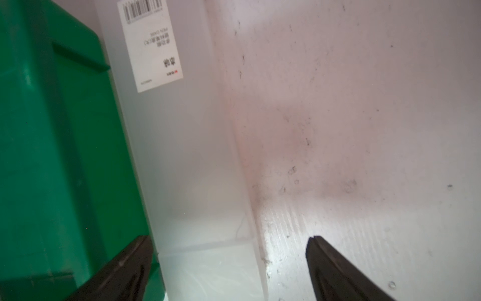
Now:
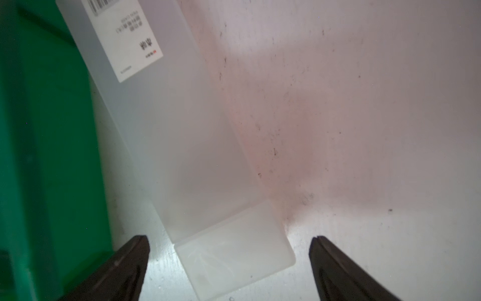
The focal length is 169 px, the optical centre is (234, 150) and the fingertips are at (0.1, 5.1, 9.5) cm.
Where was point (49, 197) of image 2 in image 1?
[100, 217]
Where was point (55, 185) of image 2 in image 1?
[103, 205]
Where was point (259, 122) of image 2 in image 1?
[286, 113]
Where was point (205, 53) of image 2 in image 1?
[222, 54]
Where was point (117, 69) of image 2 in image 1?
[138, 80]
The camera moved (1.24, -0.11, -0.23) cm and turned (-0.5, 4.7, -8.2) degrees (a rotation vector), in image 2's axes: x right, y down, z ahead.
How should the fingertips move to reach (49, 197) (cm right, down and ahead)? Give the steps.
In image 1: (100, 217)
Lens distortion: small
Corrected for the turn = (100, 217) rotated by (0.5, -4.7, 8.2) degrees = (67, 198)
Parallax in x = 67 - 49 = 18 px
Pixels from centre = 67 - 234 = -167 px
Depth = (focal length · move right - pixels from centre · move ahead) / parallax = (169 · 1.24 - (-167) · (-0.23)) / 18 = (209.56 - 38.41) / 18 = 171.15 / 18 = 9.5 cm
Right of the camera ≈ -10.4 cm
Down from the camera ≈ 2.5 cm
Offset = (right, down, depth) - fingertips = (-10.4, 2.5, 9.5) - (0.1, 5.1, 9.5) = (-10.5, -2.6, 0.0) cm
If I closed now, would that point be between the fingertips? no
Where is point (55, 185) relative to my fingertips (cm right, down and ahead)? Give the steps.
In image 1: (103, 205)
Lens distortion: small
Corrected for the turn = (103, 205) rotated by (0.5, -4.7, 8.2) degrees = (73, 186)
Parallax in x = 73 - 55 = 18 px
Pixels from centre = 73 - 234 = -161 px
Depth = (focal length · move right - pixels from centre · move ahead) / parallax = (169 · 1.24 - (-161) · (-0.23)) / 18 = (209.56 - 37.03) / 18 = 172.53 / 18 = 9.6 cm
Right of the camera ≈ -10.3 cm
Down from the camera ≈ 1.9 cm
Offset = (right, down, depth) - fingertips = (-10.3, 1.9, 9.6) - (0.1, 5.1, 9.5) = (-10.4, -3.2, 0.1) cm
If I closed now, would that point be between the fingertips? no
